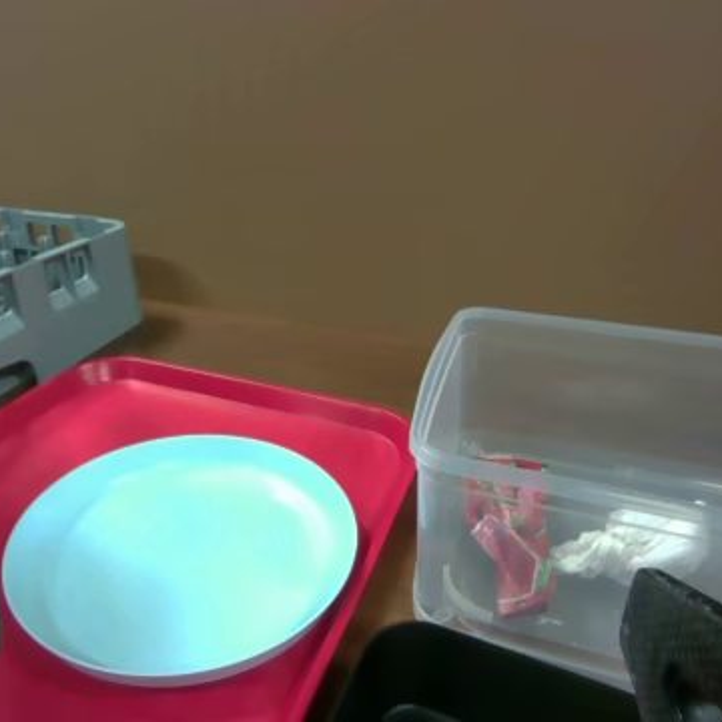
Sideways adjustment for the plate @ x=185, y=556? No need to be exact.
7 cm to the left
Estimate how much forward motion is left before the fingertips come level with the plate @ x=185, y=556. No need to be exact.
roughly 21 cm
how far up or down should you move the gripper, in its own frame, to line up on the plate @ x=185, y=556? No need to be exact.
18 cm down
